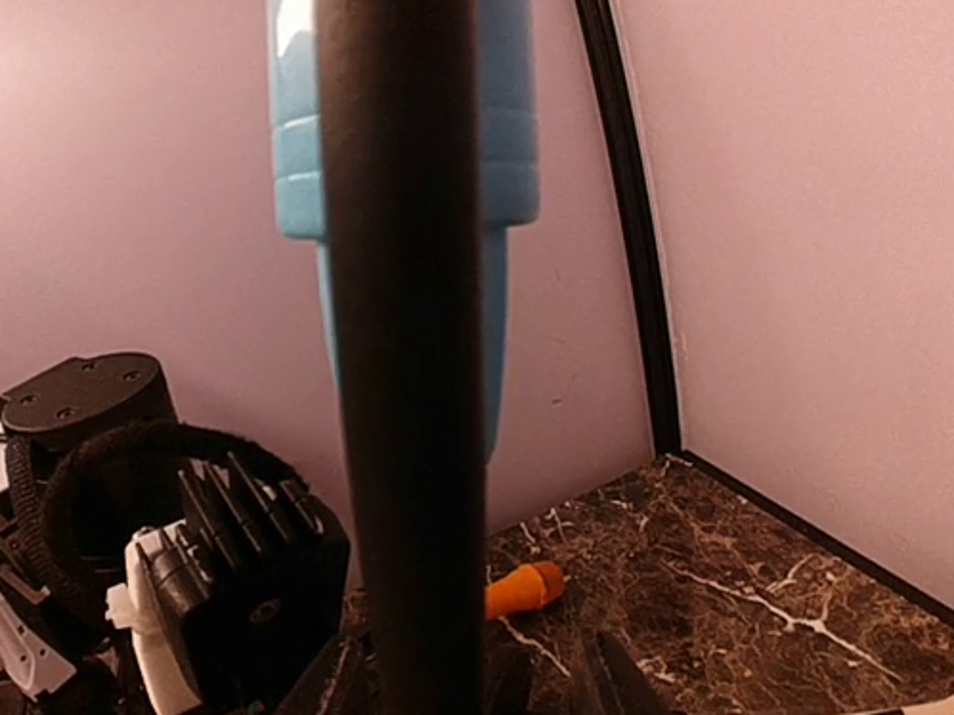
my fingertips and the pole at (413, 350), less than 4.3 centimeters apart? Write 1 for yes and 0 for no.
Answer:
0
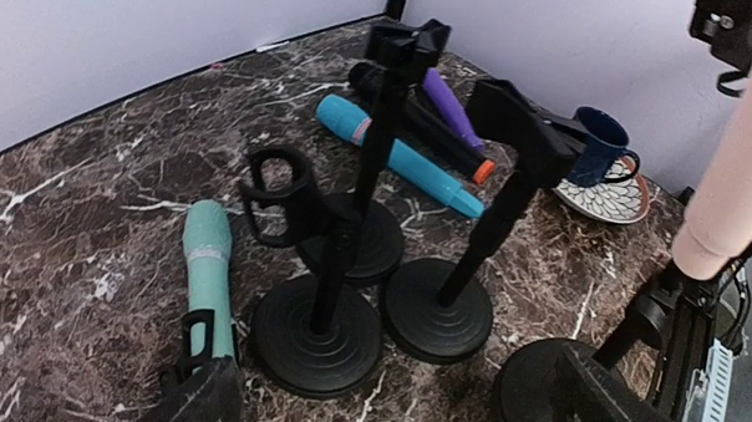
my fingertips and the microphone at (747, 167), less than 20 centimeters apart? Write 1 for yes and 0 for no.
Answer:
1
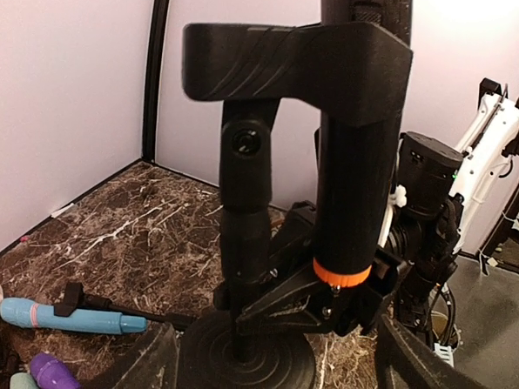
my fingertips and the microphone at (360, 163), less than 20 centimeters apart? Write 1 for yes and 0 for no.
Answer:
1
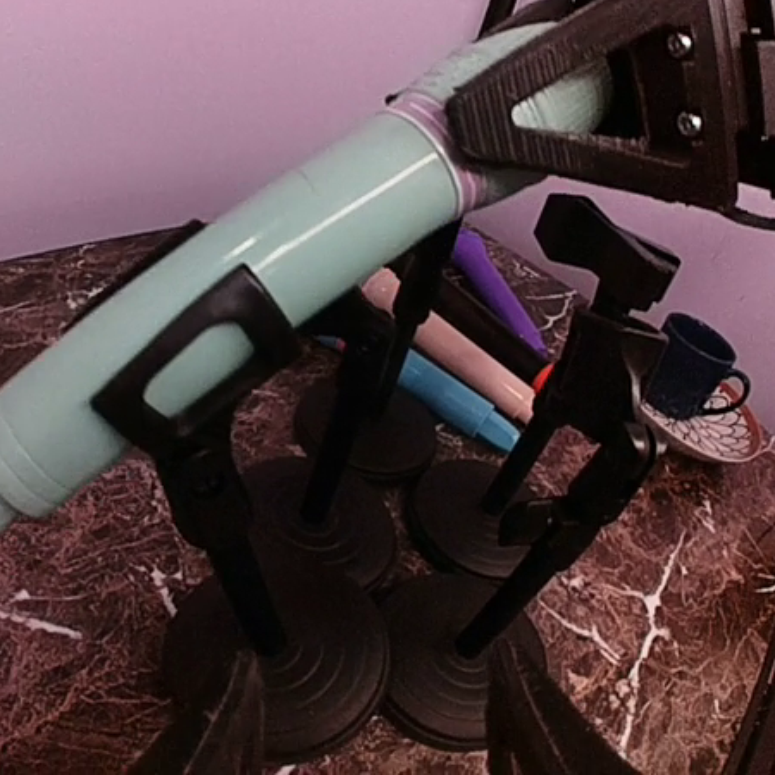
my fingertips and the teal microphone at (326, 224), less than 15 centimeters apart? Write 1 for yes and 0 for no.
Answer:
1
